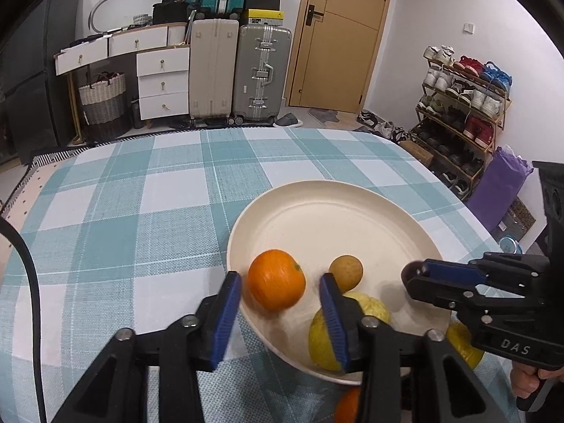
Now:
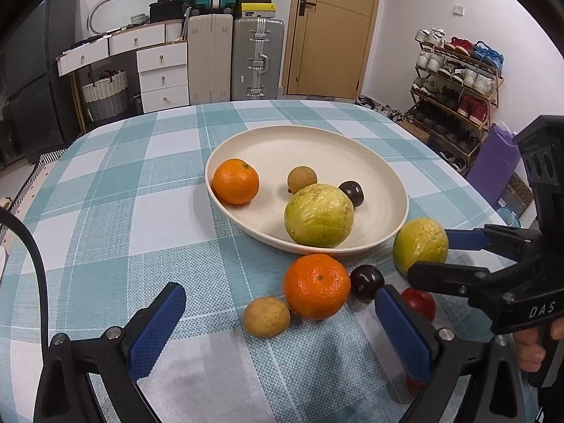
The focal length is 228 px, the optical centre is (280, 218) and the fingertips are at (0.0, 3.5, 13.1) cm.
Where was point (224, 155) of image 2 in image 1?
[248, 225]
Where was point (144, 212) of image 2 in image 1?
[146, 306]
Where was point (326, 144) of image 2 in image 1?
[363, 206]
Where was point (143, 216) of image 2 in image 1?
[145, 309]
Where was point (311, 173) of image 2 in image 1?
[359, 268]
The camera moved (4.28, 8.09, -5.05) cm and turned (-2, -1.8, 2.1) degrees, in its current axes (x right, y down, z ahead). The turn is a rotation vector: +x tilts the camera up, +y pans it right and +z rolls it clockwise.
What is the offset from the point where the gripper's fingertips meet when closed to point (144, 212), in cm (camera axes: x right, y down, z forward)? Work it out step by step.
Match in image 1: (146, 306)
Lens distortion: too large to triangulate
Depth by eye ≈ 21.7 cm
Right of the camera ≈ -14.9 cm
Down from the camera ≈ -0.7 cm
From the fingertips = (right, down, depth) − fingertips = (-14.9, -0.7, 21.7) − (0.0, 3.5, 13.1) = (-14.9, -4.2, 8.6) cm
If I closed now, would that point be between the fingertips? no
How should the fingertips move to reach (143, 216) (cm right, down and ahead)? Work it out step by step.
Match in image 1: (145, 309)
Lens distortion: too large to triangulate
Depth by eye ≈ 21.2 cm
Right of the camera ≈ -14.6 cm
Down from the camera ≈ -0.2 cm
From the fingertips = (right, down, depth) − fingertips = (-14.6, -0.2, 21.2) − (0.0, 3.5, 13.1) = (-14.6, -3.7, 8.1) cm
If I closed now, would that point be between the fingertips? no
